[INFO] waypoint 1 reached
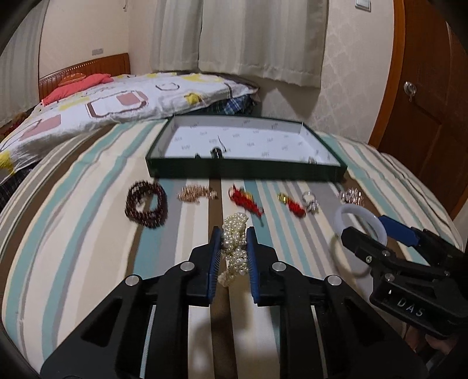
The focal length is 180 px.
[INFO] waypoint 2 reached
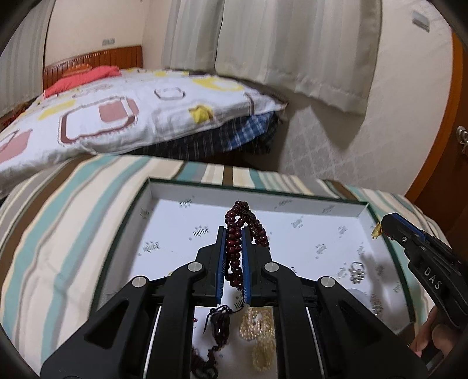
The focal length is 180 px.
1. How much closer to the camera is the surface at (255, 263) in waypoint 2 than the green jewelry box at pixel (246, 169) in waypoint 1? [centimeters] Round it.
17 cm
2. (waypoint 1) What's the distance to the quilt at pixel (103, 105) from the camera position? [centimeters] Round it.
approx. 51 cm
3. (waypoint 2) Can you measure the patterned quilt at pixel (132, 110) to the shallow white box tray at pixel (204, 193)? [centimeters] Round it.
approx. 43 cm
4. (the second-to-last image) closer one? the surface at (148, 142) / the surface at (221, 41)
the surface at (148, 142)
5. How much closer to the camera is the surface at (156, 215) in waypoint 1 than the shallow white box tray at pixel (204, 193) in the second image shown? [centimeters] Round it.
3 cm
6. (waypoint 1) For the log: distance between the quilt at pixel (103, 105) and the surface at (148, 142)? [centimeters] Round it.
approx. 44 cm
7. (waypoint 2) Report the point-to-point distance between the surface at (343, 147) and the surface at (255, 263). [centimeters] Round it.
approx. 80 cm
